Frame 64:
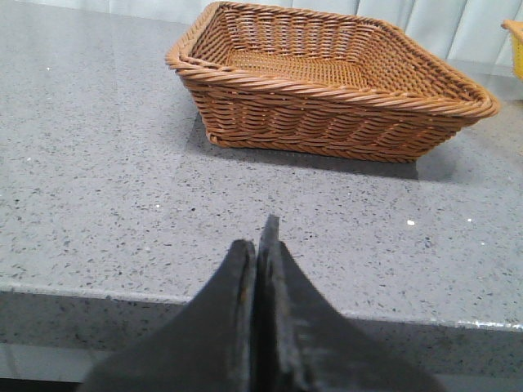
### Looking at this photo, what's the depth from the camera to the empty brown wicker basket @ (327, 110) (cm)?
Roughly 27.4 centimeters.

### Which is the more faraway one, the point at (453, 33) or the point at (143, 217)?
The point at (453, 33).

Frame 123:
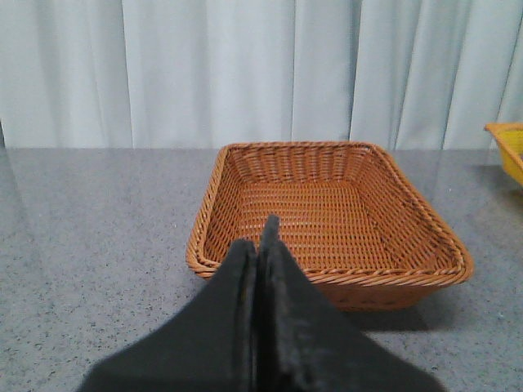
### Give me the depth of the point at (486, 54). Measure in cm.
Roughly 73.3 centimeters.

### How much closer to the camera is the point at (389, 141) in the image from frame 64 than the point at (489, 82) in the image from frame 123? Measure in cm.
45.3 centimeters.

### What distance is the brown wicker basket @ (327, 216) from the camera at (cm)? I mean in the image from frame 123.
Roughly 51.2 centimeters.

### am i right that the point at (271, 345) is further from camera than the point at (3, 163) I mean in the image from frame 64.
No.

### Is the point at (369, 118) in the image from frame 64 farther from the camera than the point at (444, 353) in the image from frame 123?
No.

